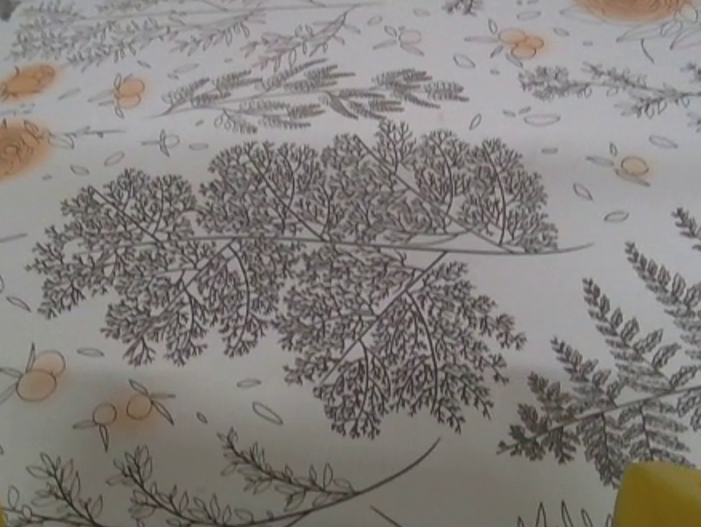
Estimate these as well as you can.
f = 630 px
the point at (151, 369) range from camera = 0.161 m
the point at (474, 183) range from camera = 0.194 m
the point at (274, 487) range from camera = 0.143 m
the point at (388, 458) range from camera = 0.146 m
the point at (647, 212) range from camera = 0.185 m
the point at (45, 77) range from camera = 0.237 m
